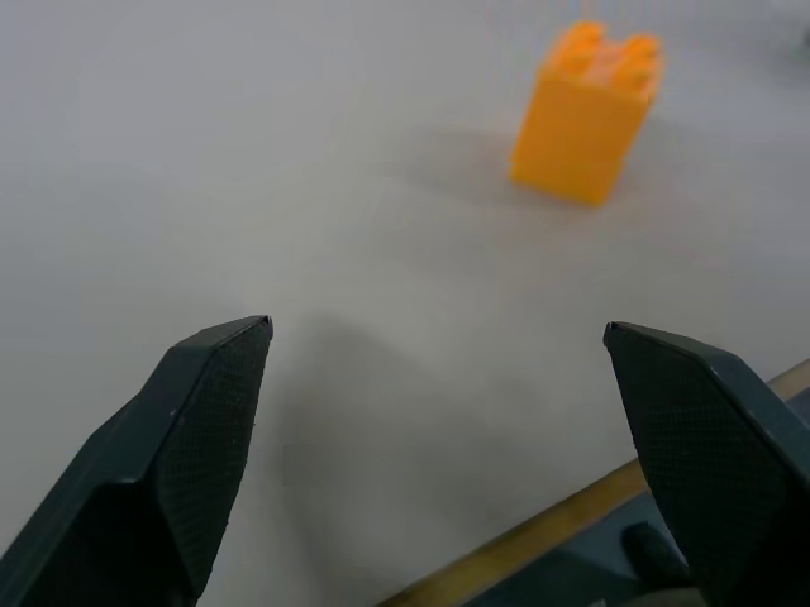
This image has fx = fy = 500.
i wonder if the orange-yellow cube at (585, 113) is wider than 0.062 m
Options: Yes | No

No

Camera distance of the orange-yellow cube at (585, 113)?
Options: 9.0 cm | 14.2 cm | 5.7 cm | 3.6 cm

14.2 cm

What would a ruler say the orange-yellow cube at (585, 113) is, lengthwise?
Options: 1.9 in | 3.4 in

1.9 in

